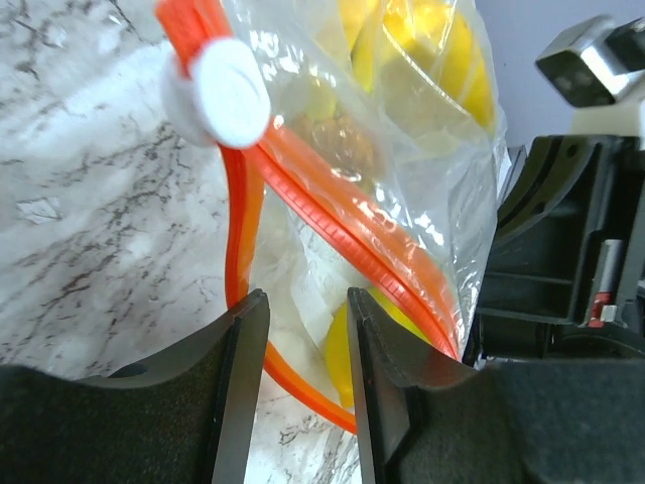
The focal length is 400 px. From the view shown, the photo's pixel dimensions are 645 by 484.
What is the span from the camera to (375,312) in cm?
11.5

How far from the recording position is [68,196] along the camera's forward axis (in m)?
0.126

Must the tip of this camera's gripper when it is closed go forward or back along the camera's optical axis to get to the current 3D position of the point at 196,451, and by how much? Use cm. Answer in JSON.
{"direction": "back", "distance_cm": 8.2}

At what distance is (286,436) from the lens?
0.661 ft

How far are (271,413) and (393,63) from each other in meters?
0.181

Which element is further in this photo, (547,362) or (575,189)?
(575,189)

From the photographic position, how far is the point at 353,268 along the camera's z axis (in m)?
0.243

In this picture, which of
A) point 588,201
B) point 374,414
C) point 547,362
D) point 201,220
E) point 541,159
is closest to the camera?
point 547,362

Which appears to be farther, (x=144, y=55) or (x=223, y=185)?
(x=223, y=185)

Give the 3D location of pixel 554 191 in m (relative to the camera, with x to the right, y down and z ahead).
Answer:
(0.119, -0.029, 0.204)

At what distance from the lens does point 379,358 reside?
0.082 meters

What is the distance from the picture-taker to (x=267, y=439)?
0.191 m

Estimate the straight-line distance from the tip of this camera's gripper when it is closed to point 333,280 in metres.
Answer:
0.080

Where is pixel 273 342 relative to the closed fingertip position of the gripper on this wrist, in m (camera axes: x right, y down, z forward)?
(-0.019, 0.028, 0.046)

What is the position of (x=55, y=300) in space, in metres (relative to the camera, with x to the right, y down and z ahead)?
(-0.085, 0.017, 0.123)

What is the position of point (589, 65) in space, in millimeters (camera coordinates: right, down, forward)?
(136, -94, 202)

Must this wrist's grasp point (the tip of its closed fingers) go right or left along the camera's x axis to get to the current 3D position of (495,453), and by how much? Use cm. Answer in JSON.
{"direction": "right", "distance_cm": 2.1}

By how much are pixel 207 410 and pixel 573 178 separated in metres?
0.203

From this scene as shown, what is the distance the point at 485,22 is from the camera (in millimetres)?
477

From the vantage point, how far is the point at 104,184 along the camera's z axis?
135 mm

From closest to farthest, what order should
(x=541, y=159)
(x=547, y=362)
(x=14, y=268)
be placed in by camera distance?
(x=547, y=362), (x=14, y=268), (x=541, y=159)

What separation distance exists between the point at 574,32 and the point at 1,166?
264 mm

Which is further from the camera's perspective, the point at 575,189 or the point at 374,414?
the point at 575,189

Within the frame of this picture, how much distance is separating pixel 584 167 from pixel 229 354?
0.641 ft

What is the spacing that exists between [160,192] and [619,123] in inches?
8.98

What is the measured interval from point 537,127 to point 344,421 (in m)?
0.504

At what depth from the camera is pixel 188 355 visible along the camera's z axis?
0.083 meters
